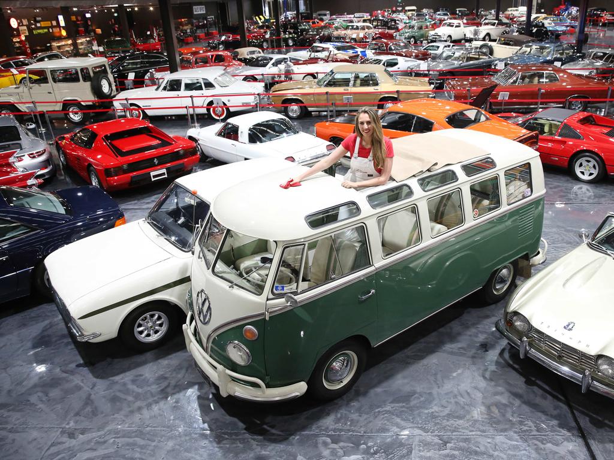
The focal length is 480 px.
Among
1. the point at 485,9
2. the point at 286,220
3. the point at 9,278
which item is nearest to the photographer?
the point at 286,220

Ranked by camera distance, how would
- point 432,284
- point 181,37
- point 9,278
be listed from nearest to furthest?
point 432,284, point 9,278, point 181,37

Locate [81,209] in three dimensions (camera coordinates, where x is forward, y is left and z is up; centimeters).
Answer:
(679, 321, 30)

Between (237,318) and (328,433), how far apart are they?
4.50 feet

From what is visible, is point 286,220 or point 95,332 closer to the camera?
point 286,220

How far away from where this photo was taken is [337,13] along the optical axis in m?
60.8

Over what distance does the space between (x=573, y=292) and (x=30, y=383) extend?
5.69 meters

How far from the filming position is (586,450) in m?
3.96

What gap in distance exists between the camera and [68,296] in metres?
5.01

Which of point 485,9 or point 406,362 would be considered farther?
point 485,9

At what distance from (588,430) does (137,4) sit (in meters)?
33.2

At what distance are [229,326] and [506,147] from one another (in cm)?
382

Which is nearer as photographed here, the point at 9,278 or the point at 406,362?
the point at 406,362

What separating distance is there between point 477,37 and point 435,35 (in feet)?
9.27

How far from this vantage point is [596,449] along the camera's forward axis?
3.96m

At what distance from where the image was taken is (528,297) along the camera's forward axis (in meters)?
4.75

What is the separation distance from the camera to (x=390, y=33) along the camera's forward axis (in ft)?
108

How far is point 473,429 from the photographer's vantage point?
4.23 metres

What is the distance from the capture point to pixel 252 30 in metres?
42.0

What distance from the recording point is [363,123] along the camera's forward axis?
15.0 ft

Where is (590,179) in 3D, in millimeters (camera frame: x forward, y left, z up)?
(9344, -5561, 994)

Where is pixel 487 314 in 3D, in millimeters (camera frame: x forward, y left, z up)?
(5797, -2194, -1026)

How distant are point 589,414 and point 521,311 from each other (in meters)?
1.04
